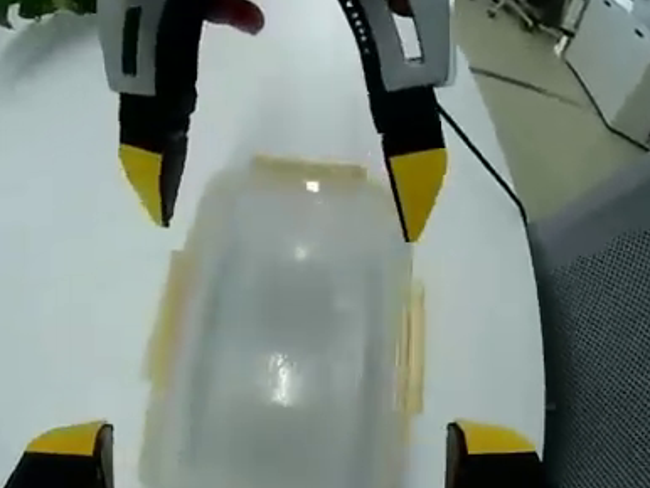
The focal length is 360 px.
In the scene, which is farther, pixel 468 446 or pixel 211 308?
pixel 211 308

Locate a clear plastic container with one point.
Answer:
[282,359]

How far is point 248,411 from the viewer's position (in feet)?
0.626

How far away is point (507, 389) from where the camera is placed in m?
0.206

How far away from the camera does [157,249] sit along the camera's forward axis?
0.235m

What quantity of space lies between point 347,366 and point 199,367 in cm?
9.1

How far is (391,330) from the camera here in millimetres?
222

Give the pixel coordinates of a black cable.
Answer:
(477, 153)

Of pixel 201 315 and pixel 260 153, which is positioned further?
pixel 260 153

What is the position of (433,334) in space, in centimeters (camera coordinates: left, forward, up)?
(-7.2, 22.3, -5.8)

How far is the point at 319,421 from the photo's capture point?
191mm

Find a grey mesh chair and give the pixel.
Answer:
[642, 340]

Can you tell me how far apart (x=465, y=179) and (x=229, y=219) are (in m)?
0.198

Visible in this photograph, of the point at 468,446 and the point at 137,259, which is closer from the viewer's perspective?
the point at 468,446

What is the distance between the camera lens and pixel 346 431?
189mm

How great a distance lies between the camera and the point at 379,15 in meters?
0.086

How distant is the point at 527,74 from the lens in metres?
1.798

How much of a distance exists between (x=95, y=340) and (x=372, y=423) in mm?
190

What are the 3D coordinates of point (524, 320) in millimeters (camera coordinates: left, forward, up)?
(-149, 232, -55)

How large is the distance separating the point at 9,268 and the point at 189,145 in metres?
0.197
